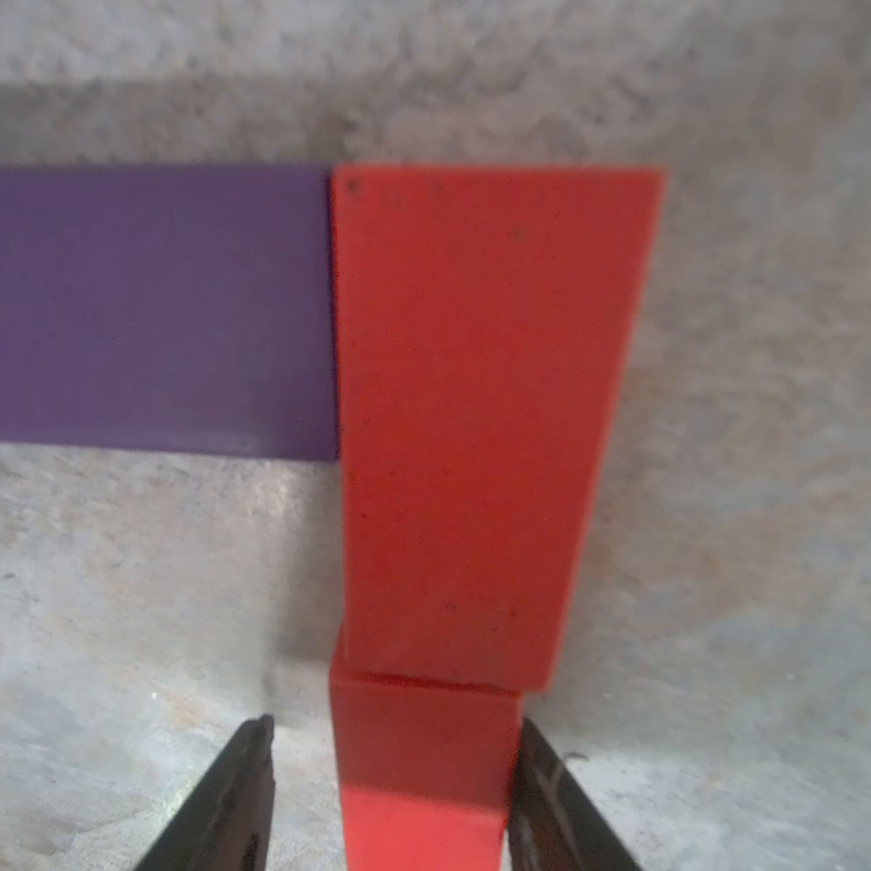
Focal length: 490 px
How far do the arm's fingertips sit from the purple block at pixel (86, 308) in cm?
Answer:
About 8.5 cm
How far do the arm's fingertips sit from the small red block at pixel (425, 747) in cm?
Answer:
About 1.8 cm
